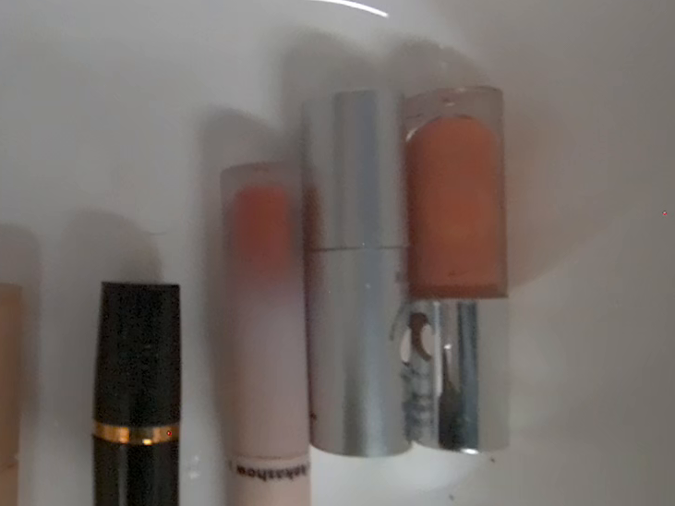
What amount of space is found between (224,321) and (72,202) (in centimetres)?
4.5

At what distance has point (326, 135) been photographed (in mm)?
141

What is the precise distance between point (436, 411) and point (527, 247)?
39 millimetres

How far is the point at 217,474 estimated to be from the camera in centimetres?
14.8

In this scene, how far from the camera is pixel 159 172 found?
145mm

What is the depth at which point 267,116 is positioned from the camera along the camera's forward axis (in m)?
0.153

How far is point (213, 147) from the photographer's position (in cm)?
14.9

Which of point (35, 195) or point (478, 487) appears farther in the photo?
point (478, 487)

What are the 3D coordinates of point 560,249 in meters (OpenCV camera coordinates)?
(0.043, 0.000, 0.145)

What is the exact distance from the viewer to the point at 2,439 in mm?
116

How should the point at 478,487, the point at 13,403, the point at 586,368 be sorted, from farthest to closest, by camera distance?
the point at 478,487 → the point at 586,368 → the point at 13,403

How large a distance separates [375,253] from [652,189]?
0.156 feet

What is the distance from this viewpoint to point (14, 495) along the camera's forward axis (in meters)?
0.119

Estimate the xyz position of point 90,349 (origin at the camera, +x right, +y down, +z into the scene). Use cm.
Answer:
(-5.9, 2.1, 13.9)

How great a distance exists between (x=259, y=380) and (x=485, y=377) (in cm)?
5.0

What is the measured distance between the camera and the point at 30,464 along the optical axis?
0.438ft

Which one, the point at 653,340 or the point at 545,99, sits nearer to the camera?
the point at 653,340
